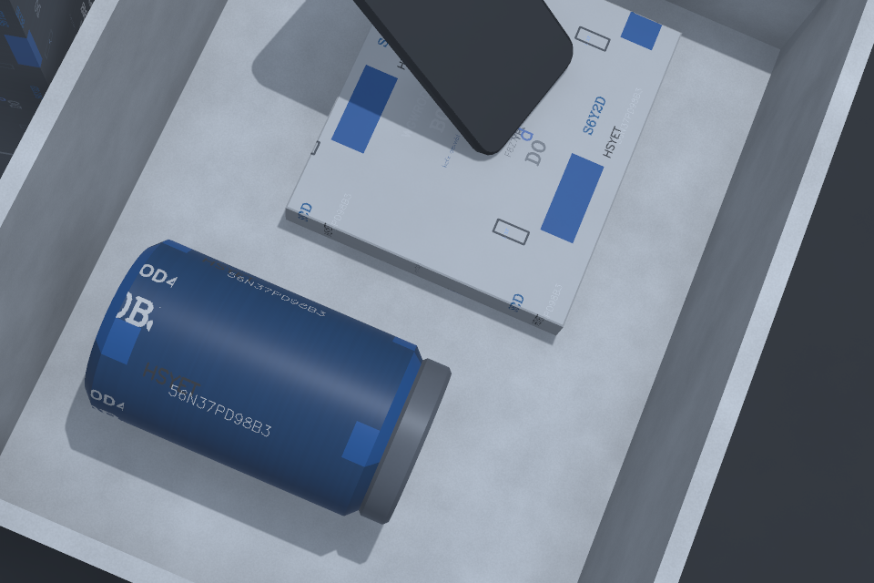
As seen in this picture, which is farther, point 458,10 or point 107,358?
point 458,10

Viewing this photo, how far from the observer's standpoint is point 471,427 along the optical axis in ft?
2.363

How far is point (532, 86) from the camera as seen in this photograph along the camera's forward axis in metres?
0.727

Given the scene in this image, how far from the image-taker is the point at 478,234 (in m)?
0.721

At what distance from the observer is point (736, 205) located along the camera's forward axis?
2.346ft

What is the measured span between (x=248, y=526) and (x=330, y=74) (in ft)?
0.783

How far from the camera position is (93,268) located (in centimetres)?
72.0

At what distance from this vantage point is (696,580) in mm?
716

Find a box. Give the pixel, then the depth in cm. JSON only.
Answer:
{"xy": [505, 200], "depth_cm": 72.6}

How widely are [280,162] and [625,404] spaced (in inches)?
8.49

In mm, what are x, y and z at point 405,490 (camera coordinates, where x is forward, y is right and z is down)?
(710, -16, 98)

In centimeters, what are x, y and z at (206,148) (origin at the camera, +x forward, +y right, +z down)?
(74.1, -11.9, -7.3)

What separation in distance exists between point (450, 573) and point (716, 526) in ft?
0.449

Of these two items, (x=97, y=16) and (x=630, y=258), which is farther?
(x=630, y=258)

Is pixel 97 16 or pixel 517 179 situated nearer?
pixel 97 16

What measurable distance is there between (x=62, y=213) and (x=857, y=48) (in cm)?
34.7

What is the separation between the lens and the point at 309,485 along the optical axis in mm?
644

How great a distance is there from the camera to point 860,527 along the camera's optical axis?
730 mm
